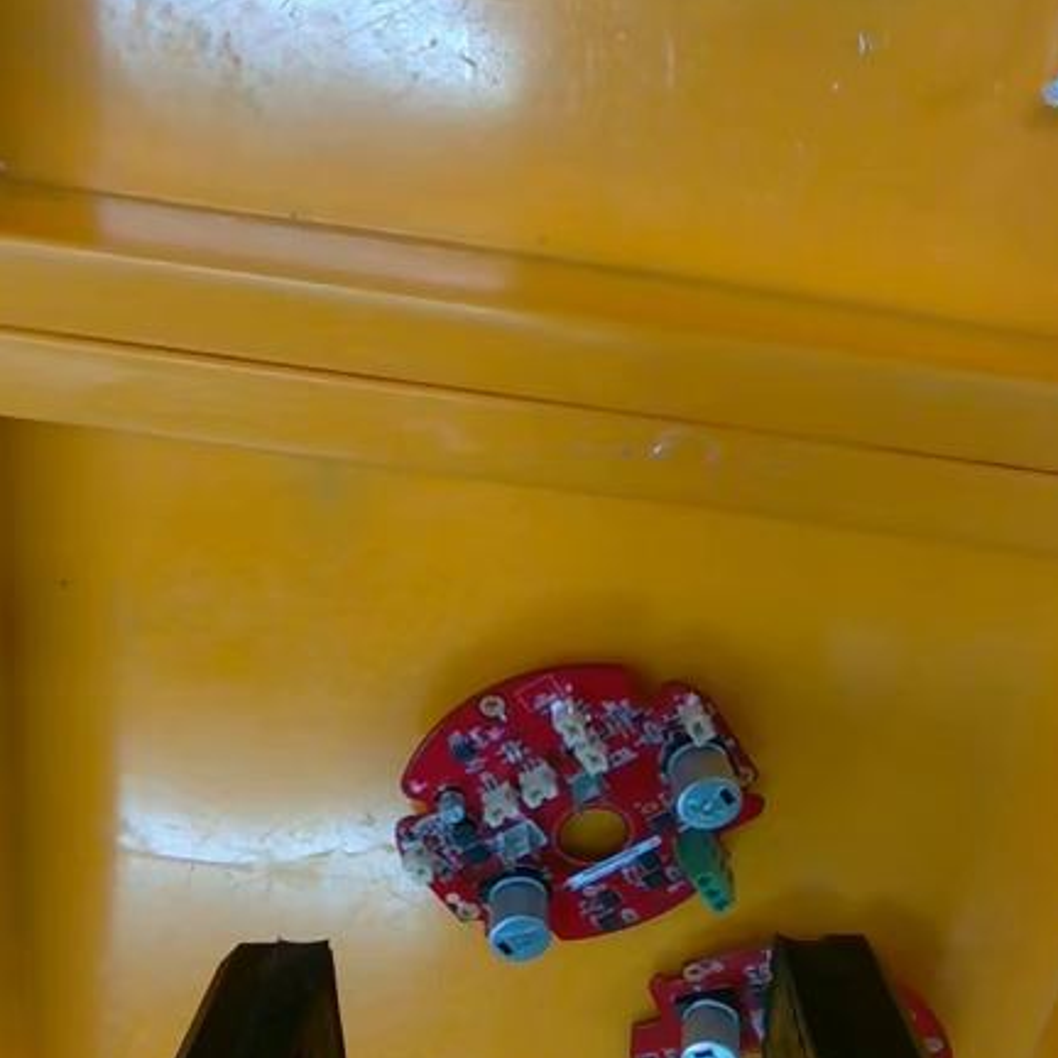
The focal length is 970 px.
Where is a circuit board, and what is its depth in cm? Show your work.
Location: (498, 780)
Opposite edges: (399, 851), (743, 753)
Size in the image = sqrt((743 - 399)**2 + (851 - 753)**2) = 358 px
Real size ~ 9.2 cm
Distance = focal length * real size / size in the image = 970 * 9.2 / 358 = 24.9 cm
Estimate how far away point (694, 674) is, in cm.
24.8
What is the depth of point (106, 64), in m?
0.20
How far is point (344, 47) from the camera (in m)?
0.20
